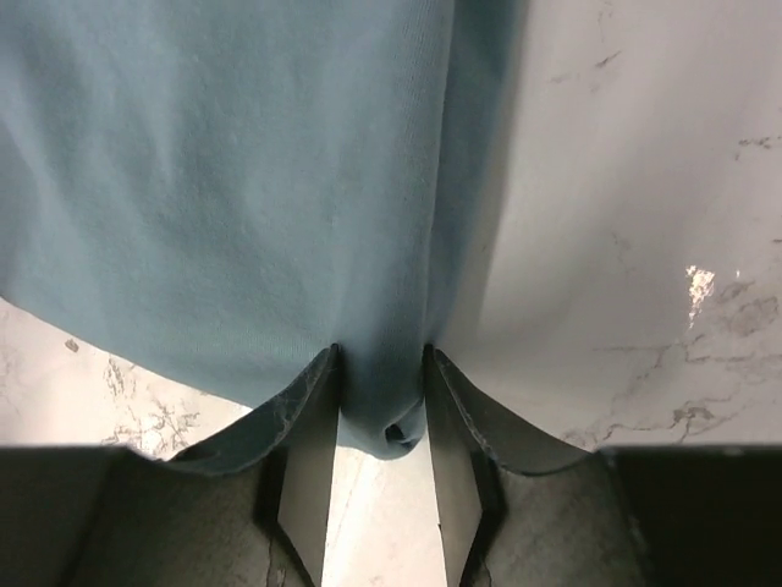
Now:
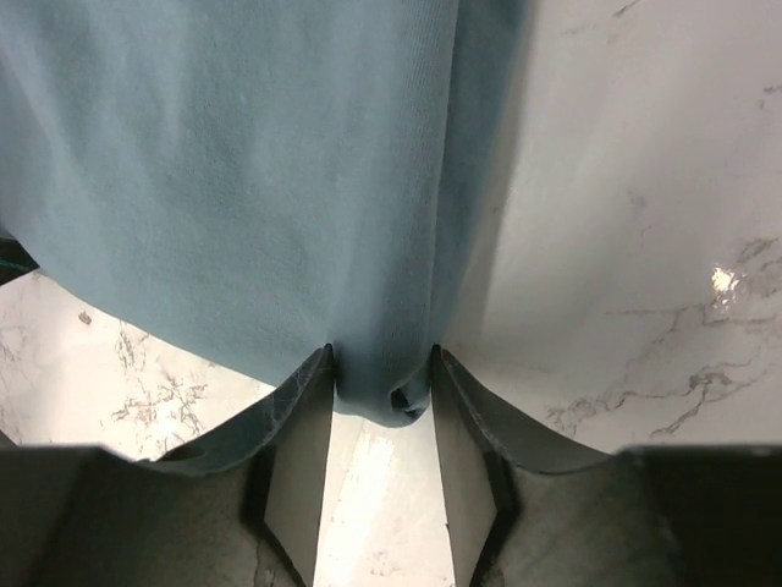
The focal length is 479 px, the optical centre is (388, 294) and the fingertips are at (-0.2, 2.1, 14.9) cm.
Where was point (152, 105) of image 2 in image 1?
[142, 144]
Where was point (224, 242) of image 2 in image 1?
[217, 280]
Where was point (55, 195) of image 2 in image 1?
[41, 230]
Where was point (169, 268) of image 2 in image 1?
[162, 304]
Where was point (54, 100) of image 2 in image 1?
[40, 137]
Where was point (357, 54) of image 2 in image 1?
[345, 97]
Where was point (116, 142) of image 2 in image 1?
[106, 179]
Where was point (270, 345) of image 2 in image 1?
[269, 375]
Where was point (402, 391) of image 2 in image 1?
[398, 426]
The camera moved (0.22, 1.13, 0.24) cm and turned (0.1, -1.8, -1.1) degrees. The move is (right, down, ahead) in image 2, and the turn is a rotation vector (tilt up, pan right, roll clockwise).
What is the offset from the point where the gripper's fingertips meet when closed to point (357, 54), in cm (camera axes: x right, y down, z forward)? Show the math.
In image 1: (345, 97)
Lens distortion: small
Without the rotation = (345, 97) rotated by (-0.1, 1.8, 1.1) degrees = (364, 98)
Parallax in y = 98 - 54 = 44 px
Pixels from centre = 98 - 294 = -196 px
Depth = (focal length * move down - pixels from centre * move ahead) / parallax = (479 * 1.13 - (-196) * 0.24) / 44 = (541.27 - (-47.04)) / 44 = 588.31 / 44 = 13.4 cm
Right of the camera = (x - centre x) * depth / focal length = (357 - 388) * 13.4 / 479 = -0.9 cm
Down from the camera = (y - centre y) * depth / focal length = (54 - 294) * 13.4 / 479 = -6.7 cm
From the fingertips = (right, down, depth) - fingertips = (-0.9, -6.7, 13.4) - (-0.2, 2.1, 14.9) = (-0.7, -8.8, -1.5) cm
Between the fingers? no
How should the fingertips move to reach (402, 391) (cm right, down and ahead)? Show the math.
In image 1: (398, 426)
Lens distortion: small
Without the rotation = (398, 426) rotated by (-0.1, 1.8, 1.1) degrees = (411, 427)
Parallax in y = 427 - 391 = 36 px
Pixels from centre = 427 - 294 = 133 px
Depth = (focal length * move down - pixels from centre * move ahead) / parallax = (479 * 1.13 - 133 * 0.24) / 36 = (541.27 - 31.92) / 36 = 509.35 / 36 = 14.1 cm
Right of the camera = (x - centre x) * depth / focal length = (402 - 388) * 14.1 / 479 = 0.4 cm
Down from the camera = (y - centre y) * depth / focal length = (391 - 294) * 14.1 / 479 = 2.9 cm
From the fingertips = (right, down, depth) - fingertips = (0.4, 2.9, 14.1) - (-0.2, 2.1, 14.9) = (0.6, 0.8, -0.8) cm
Between the fingers? yes
